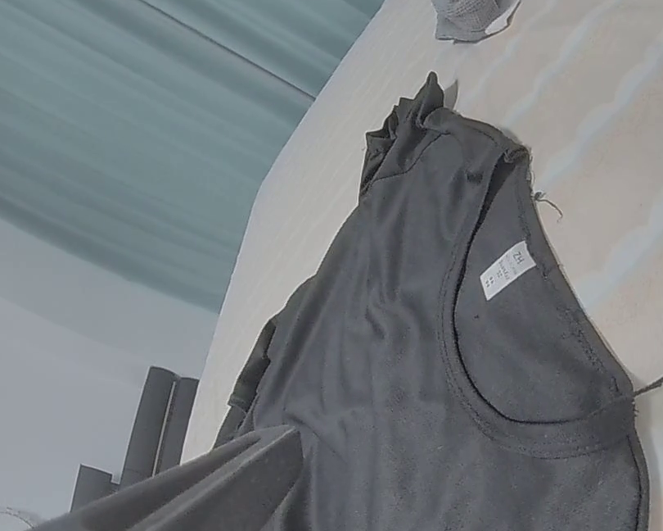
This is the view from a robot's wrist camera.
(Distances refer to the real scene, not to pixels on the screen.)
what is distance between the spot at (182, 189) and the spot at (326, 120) Roughly 138.4 centimeters.
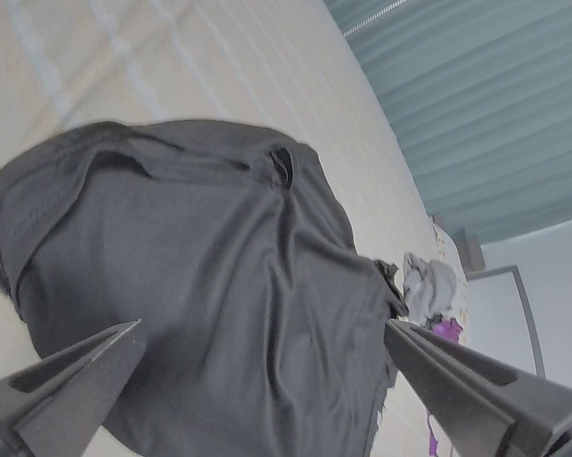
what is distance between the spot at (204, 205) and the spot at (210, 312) Roughly 8.6 centimeters.
